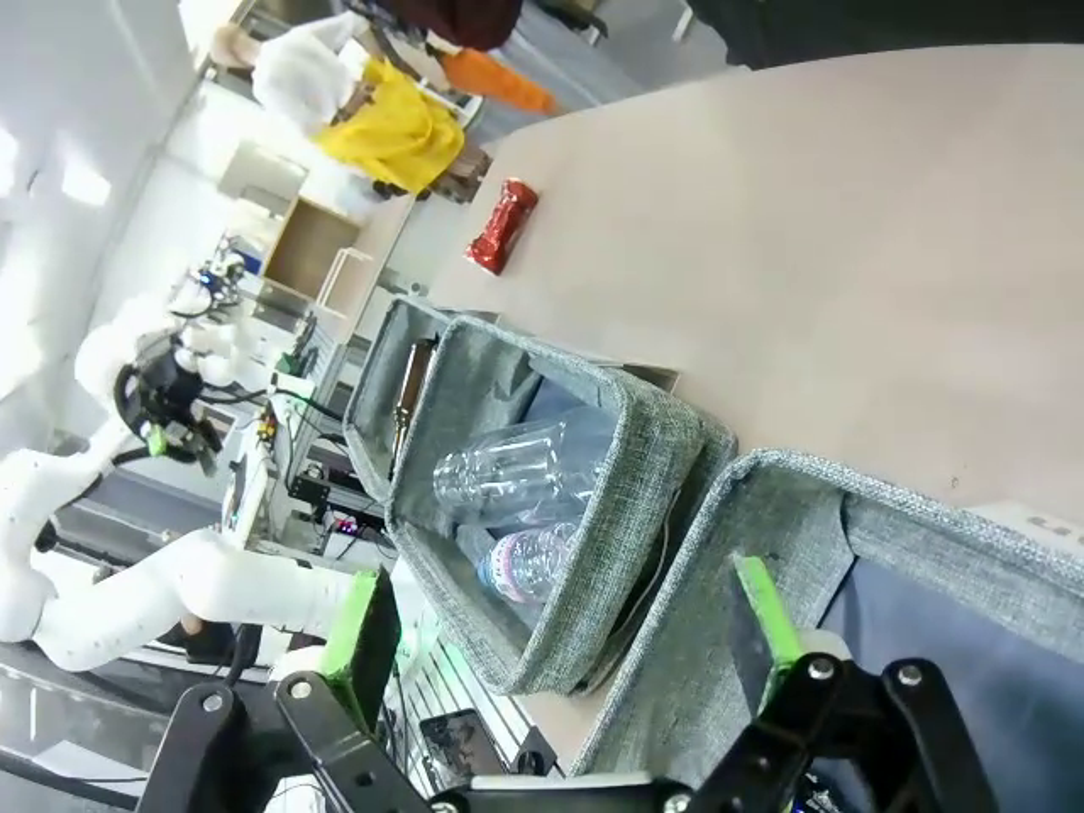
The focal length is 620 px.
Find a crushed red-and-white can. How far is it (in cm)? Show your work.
Location: (492, 249)
Edge pixels: (481, 265), (526, 185)
Apparent size = sqrt((526 - 481)^2 + (265 - 185)^2) = 92 px
Actual size ≈ 12.0 cm
Distance = focal length * actual size / apparent size = 620 * 12.0 / 92 = 80.9 cm
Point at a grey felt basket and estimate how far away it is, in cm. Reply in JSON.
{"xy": [486, 373], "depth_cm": 60.4}
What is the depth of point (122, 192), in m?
4.069
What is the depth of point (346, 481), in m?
2.499
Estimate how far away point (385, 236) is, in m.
2.151
